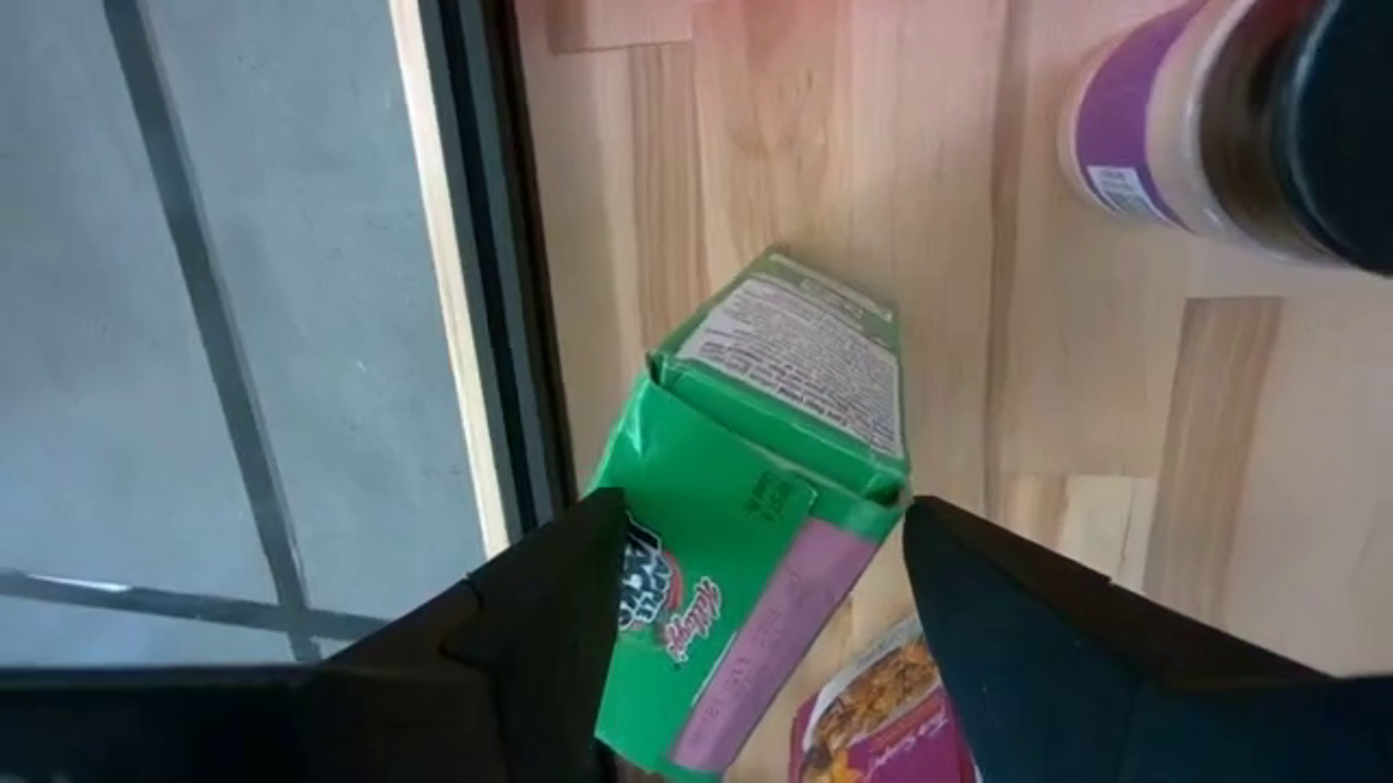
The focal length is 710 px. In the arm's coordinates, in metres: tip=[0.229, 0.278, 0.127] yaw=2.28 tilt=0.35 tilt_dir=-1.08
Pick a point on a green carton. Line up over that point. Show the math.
Green carton: at (756, 460)
Going straight down, the gripper lands at: (767, 521)
Error right in the picture ≈ 0.000 m
Error up in the picture ≈ 0.013 m
Picture right, in the arm's axes = (cos(yaw), sin(yaw)) = (cos(2.28), sin(2.28)) = (-0.651, 0.759)
Picture up, in the arm's axes = (-sin(yaw), cos(yaw)) = (-0.759, -0.651)
Move = error right × picture right + error up × picture up = 0.000 × (-0.651, 0.759) + 0.013 × (-0.759, -0.651) = (-0.010, -0.008) m
New position = tip + move = (0.229, 0.278) + (-0.010, -0.008) = (0.219, 0.270) m
Distance to move = √((-0.010)² + (-0.008)²) = 0.013 m
Lined up to begin with (within 0.02 m)? 0.013 < 0.02, so yes
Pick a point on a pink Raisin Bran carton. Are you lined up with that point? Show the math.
Pink Raisin Bran carton: at (878, 736)
Going straight down, the gripper lands at: (767, 521)
Error right in the picture ≈ 0.015 m
Error up in the picture ≈ -0.099 m
Picture right, in the arm's axes = (cos(yaw), sin(yaw)) = (cos(2.28), sin(2.28)) = (-0.651, 0.759)
Picture up, in the arm's axes = (-sin(yaw), cos(yaw)) = (-0.759, -0.651)
Move = error right × picture right + error up × picture up = 0.015 × (-0.651, 0.759) + (-0.099) × (-0.759, -0.651) = (0.065, 0.076) m
New position = tip + move = (0.229, 0.278) + (0.065, 0.076) = (0.294, 0.354) m
Distance to move = √(0.065² + 0.076²) = 0.100 m
Lined up (within 0.02 m)? 0.100 ≥ 0.02, so no
